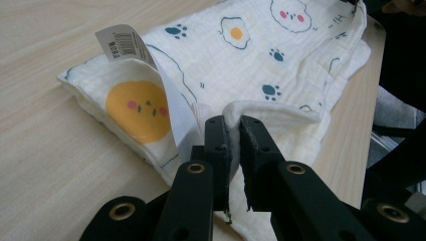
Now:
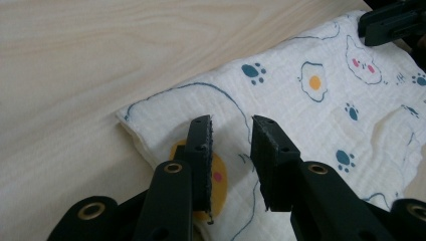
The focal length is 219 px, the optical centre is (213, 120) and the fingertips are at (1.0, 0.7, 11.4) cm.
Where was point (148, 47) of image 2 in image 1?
[88, 10]
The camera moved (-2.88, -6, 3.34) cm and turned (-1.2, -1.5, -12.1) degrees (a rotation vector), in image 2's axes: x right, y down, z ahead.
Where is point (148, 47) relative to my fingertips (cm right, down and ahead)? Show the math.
Same point in image 1: (88, 10)
Lens distortion: small
With the camera's turn undone = (88, 10) rotated by (1.2, 1.5, 12.1) degrees = (120, -18)
Disparity in y = -18 − 47 = -65 px
Pixels from centre = -18 − 120 = -138 px
Depth = (focal length × move down − pixels from centre × move ahead) ÷ disparity = (219 × (-6) − (-138) × 3.34) ÷ (-65) = (-1314 − (-460.92)) ÷ (-65) = -853.08 ÷ (-65) = 13.1 cm
Right of the camera = (x − centre x) × depth ÷ focal length = (148 − 213) × 13.1 ÷ 219 = -3.9 cm
Down from the camera = (y − centre y) × depth ÷ focal length = (47 − 120) × 13.1 ÷ 219 = -4.4 cm
From the fingertips = (right, down, depth) − fingertips = (-3.9, -4.4, 13.1) − (1.0, 0.7, 11.4) = (-4.9, -5.1, 1.7) cm
If I closed now, would that point be between the fingertips? no
